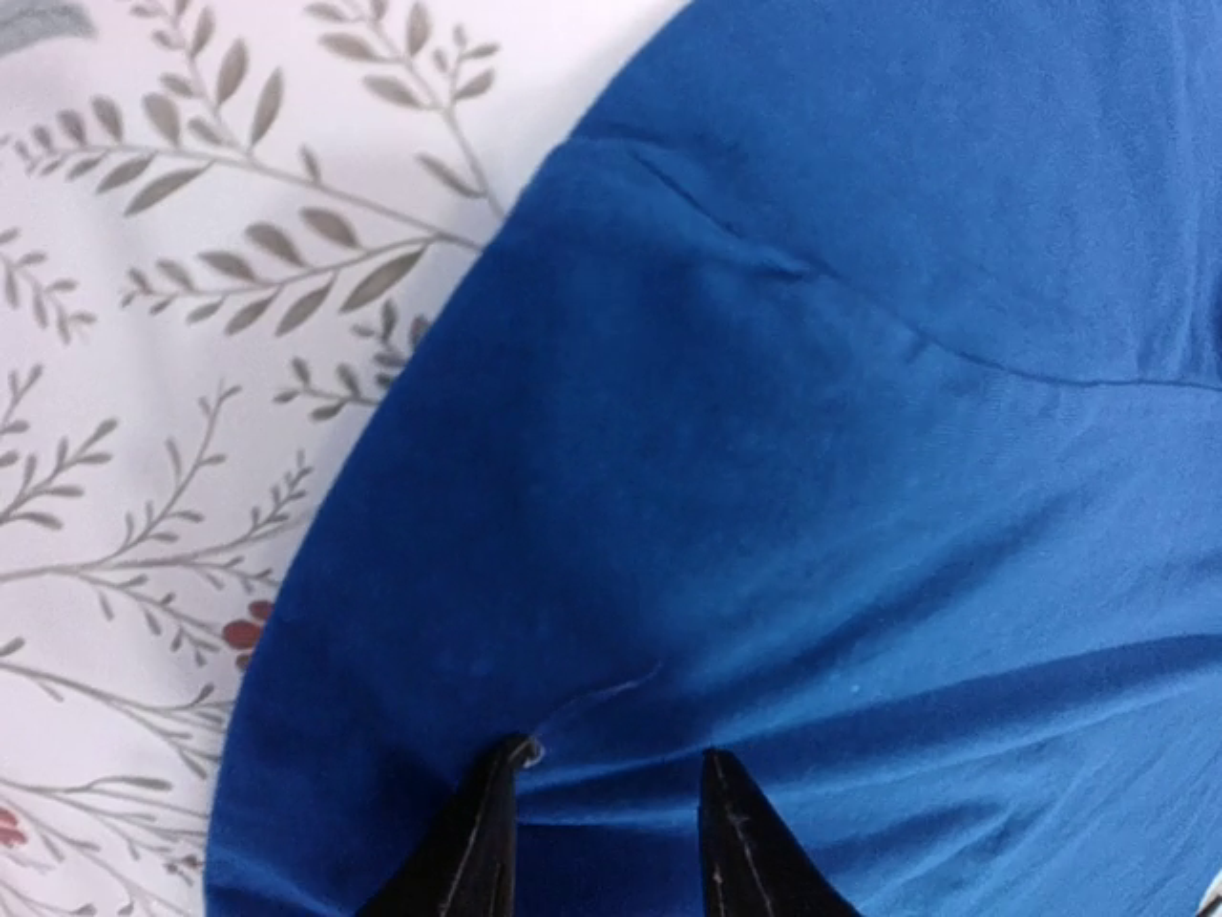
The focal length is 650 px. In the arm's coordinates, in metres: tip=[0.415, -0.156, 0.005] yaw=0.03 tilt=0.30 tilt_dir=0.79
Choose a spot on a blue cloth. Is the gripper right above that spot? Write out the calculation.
Blue cloth: at (799, 449)
Where the gripper would land: (602, 764)
Gap right in the picture ~ 0.030 m
Gap up in the picture ~ 0.051 m
Picture right, in the arm's axes = (cos(yaw), sin(yaw)) = (cos(0.03), sin(0.03)) = (1.000, 0.030)
Picture up, in the arm's axes = (-sin(yaw), cos(yaw)) = (-0.030, 1.000)
Move = gap right * picture right + gap up * picture up = 0.030 * (1.000, 0.030) + 0.051 * (-0.030, 1.000) = (0.028, 0.052) m
Target = tip + move = (0.415, -0.156) + (0.028, 0.052) = (0.443, -0.104) m
Distance to move = sqrt(0.028**2 + 0.052**2) = 0.059 m
Lined up (within 0.02 m)? 0.059 >= 0.02, so no
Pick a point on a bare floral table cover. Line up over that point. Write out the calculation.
Bare floral table cover: at (252, 191)
Where the gripper would land: (602, 764)
Gap right in the picture ~ -0.043 m
Gap up in the picture ~ 0.087 m
Picture right, in the arm's axes = (cos(yaw), sin(yaw)) = (cos(0.03), sin(0.03)) = (1.000, 0.030)
Picture up, in the arm's axes = (-sin(yaw), cos(yaw)) = (-0.030, 1.000)
Move = gap right * picture right + gap up * picture up = -0.043 * (1.000, 0.030) + 0.087 * (-0.030, 1.000) = (-0.046, 0.086) m
Target = tip + move = (0.415, -0.156) + (-0.046, 0.086) = (0.369, -0.070) m
Distance to move = sqrt((-0.046)**2 + 0.086**2) = 0.098 m
Lined up before the move (within 0.02 m)? 0.098 >= 0.02, so no
